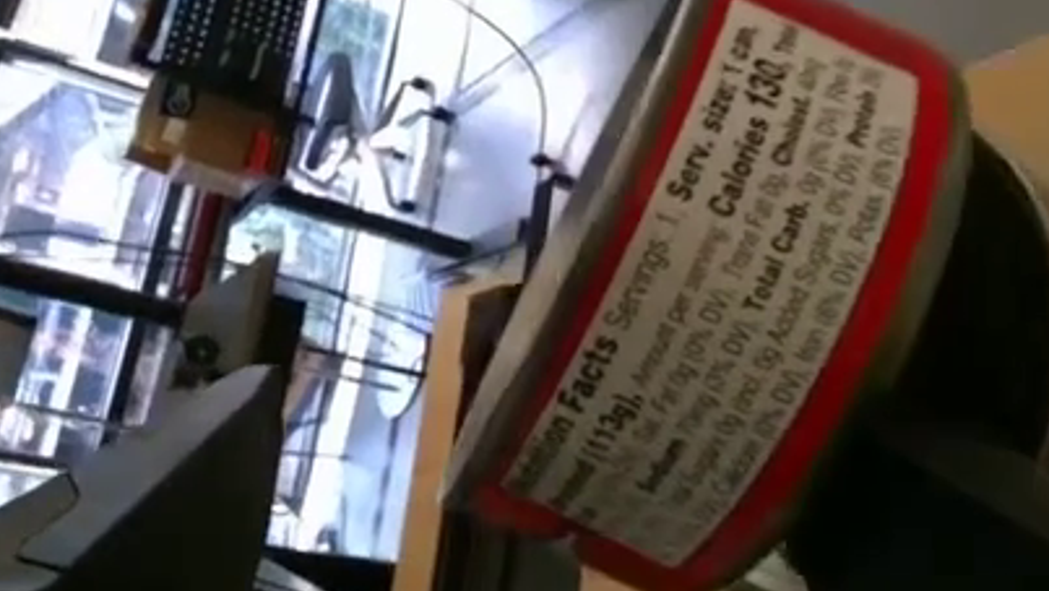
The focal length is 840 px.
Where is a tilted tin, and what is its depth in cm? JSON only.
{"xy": [719, 279], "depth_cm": 7.9}
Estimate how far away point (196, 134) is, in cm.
212.3
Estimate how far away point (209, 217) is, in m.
2.451
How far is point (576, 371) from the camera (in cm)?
8.2
